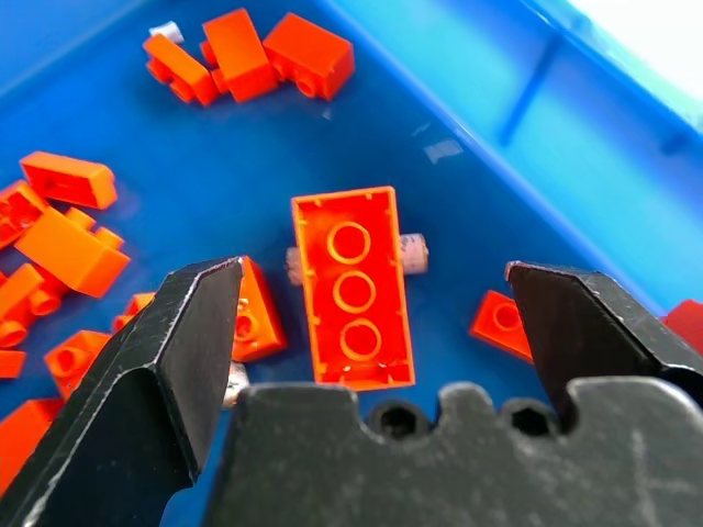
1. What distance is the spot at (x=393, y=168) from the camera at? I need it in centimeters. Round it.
around 17 centimeters
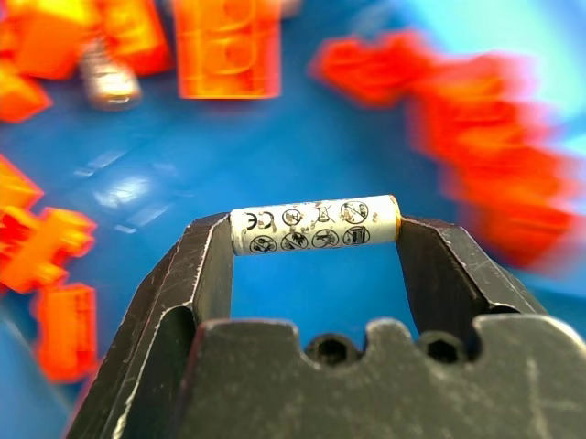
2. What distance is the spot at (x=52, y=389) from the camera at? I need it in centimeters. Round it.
around 12 centimeters
